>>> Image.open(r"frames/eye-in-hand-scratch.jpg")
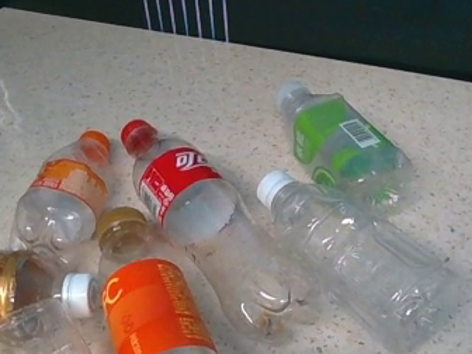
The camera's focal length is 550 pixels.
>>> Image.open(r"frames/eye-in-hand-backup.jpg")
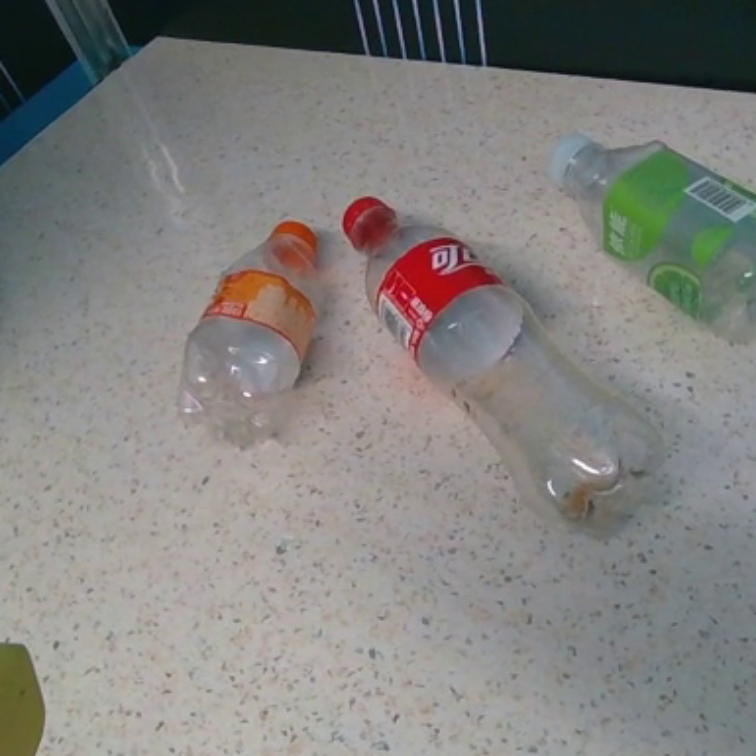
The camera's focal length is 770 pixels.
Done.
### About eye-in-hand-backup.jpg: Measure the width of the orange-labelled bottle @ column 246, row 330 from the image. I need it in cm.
5.9 centimetres.

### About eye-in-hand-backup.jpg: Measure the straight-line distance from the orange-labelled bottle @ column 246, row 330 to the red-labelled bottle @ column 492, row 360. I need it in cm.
12.5 centimetres.

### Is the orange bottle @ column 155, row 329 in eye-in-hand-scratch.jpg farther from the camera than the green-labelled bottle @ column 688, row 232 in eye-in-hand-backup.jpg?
No.

